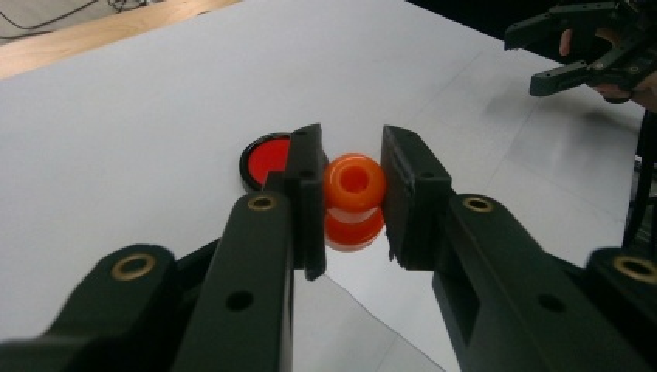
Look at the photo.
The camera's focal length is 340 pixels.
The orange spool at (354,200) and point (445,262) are 3 cm apart.
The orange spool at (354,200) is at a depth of 10 cm.
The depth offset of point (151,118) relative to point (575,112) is -10 cm.
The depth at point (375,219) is 11 cm.
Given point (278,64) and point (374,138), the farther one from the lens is point (278,64).
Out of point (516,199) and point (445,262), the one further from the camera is point (516,199).
